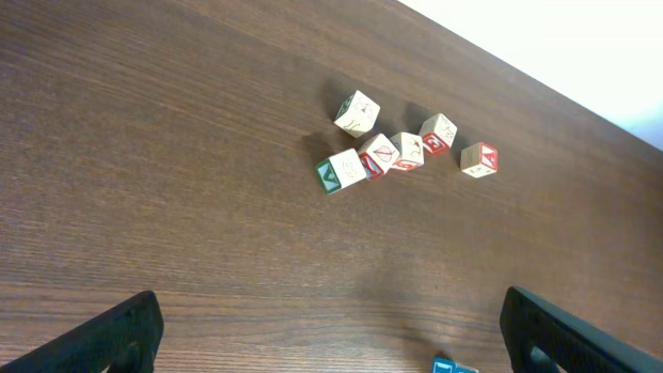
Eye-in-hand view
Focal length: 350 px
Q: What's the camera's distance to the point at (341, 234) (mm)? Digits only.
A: 331
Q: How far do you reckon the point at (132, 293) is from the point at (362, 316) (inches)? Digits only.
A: 8
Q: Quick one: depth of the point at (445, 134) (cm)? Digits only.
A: 39
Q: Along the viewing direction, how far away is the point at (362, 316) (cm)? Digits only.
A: 32
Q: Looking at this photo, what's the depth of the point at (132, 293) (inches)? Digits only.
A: 10
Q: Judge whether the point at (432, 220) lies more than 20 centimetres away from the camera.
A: yes
